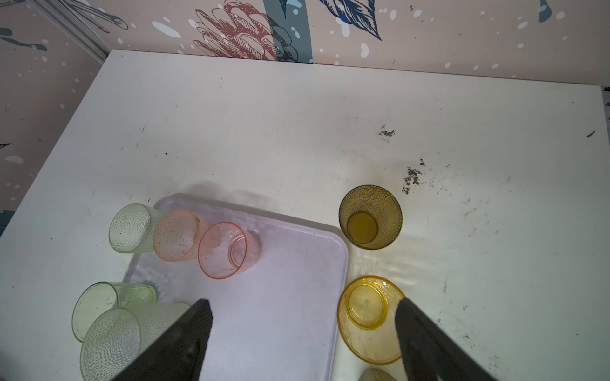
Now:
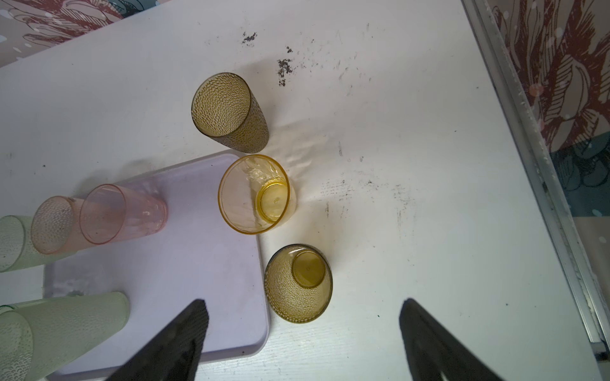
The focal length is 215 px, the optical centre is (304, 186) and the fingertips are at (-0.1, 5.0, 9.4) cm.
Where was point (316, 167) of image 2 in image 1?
[417, 290]
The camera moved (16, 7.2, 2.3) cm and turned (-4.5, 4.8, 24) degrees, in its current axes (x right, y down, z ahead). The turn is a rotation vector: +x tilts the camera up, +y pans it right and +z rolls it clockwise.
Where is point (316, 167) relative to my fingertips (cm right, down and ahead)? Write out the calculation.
In image 1: (417, 290)
Lens distortion: small
Without the rotation = (417, 290) rotated by (4.5, -4.8, -24) degrees = (419, 219)
Shift in x = 419 - 316 = 103 px
Pixels from centre = 419 - 304 = 115 px
Depth = (focal length * move right - pixels from centre * move ahead) / shift = (215 * 16 - 115 * 2.3) / 103 = (3440 - 264.5) / 103 = 3175.5 / 103 = 30.8 cm
Right of the camera = (x - centre x) * depth / focal length = (316 - 304) * 30.8 / 215 = 1.7 cm
Down from the camera = (y - centre y) * depth / focal length = (167 - 186) * 30.8 / 215 = -2.7 cm
From the fingertips = (right, down, depth) - fingertips = (1.7, -2.7, 30.8) - (-0.1, 5.0, 9.4) = (1.8, -7.7, 21.4) cm
Between the fingers? no
